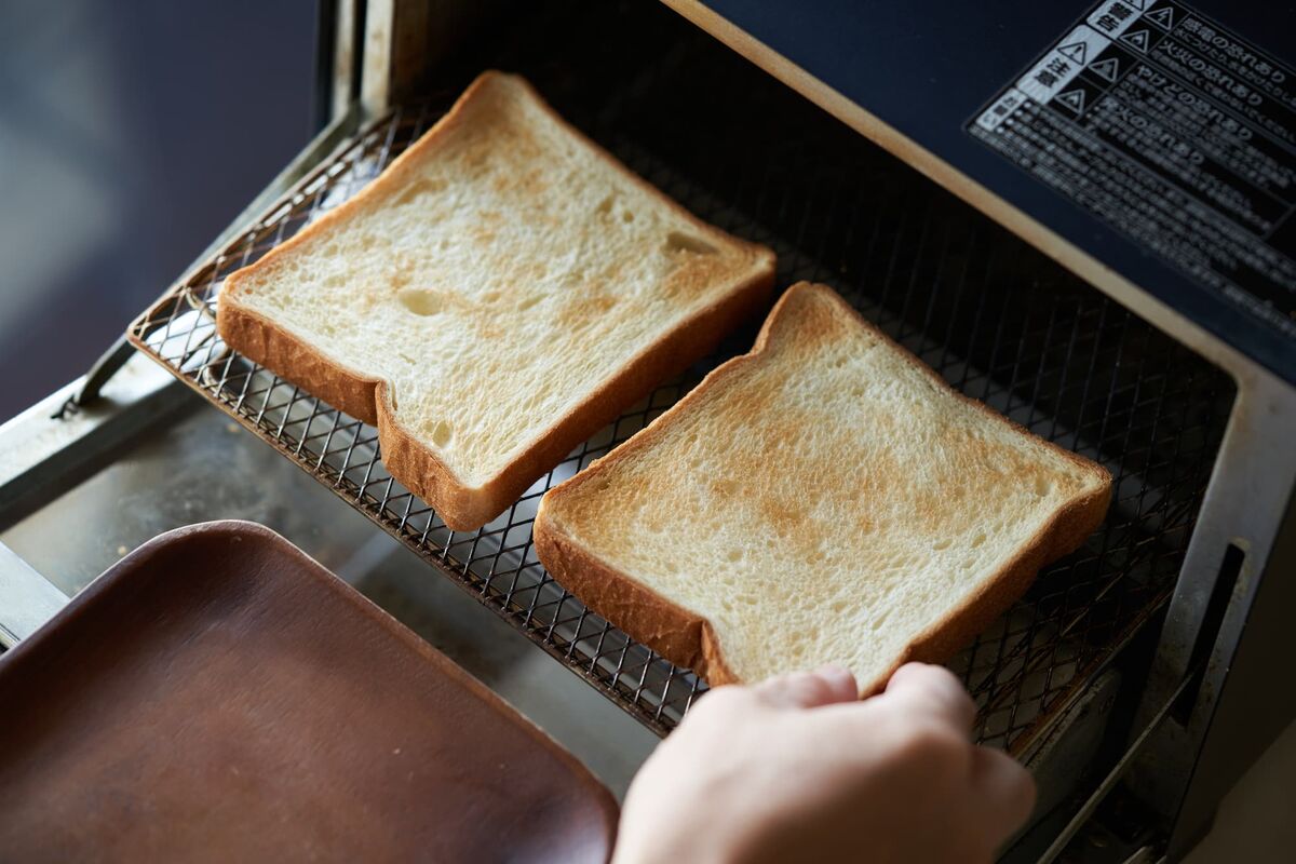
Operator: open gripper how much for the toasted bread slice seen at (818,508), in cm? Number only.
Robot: 11.4
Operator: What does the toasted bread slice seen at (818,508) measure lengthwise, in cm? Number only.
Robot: 16.0
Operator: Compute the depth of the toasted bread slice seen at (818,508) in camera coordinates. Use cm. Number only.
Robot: 67.8
